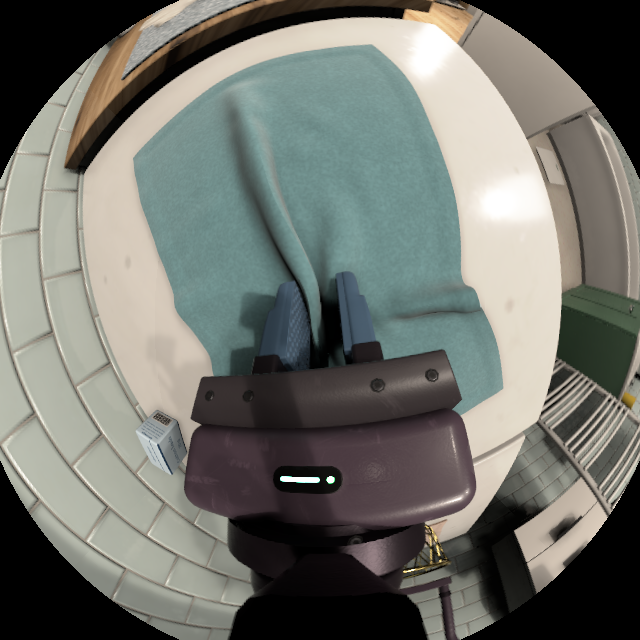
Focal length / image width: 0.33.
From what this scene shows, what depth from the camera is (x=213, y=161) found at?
119 mm

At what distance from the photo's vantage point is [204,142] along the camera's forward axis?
0.114m

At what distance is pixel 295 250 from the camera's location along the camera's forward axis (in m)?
0.118

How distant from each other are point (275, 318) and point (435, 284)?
0.107m

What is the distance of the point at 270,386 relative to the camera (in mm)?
68

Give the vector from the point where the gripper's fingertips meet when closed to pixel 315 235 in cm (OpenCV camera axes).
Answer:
(-0.4, -4.4, 0.1)

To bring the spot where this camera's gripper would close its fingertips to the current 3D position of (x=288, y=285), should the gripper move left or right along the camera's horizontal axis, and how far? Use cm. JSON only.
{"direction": "left", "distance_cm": 1.9}

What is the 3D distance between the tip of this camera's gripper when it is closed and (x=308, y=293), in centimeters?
1.1

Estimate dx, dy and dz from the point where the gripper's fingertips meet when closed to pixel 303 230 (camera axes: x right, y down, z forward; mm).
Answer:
(-12, -48, 1)

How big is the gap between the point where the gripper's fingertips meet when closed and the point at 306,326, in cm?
1.9

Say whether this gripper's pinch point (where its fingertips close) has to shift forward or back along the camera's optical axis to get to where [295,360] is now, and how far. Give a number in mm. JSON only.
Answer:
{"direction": "back", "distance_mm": 34}

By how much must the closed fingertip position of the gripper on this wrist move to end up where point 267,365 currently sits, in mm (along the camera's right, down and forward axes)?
(-22, 30, -51)

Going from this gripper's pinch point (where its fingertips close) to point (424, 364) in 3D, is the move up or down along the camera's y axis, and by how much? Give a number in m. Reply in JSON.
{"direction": "down", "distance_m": 0.026}

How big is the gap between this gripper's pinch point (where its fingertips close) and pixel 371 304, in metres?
0.036

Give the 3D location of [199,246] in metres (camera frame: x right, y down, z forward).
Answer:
(-0.095, -0.058, 0.140)

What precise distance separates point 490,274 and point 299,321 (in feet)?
0.512

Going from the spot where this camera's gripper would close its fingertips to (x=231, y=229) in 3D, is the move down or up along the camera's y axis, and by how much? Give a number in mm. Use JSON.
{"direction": "up", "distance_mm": 54}

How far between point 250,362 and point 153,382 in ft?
0.501

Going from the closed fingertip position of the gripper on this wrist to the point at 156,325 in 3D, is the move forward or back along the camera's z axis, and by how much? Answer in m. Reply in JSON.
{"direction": "forward", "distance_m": 0.037}

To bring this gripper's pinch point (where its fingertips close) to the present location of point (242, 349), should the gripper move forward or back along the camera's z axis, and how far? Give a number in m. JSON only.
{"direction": "forward", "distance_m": 0.029}
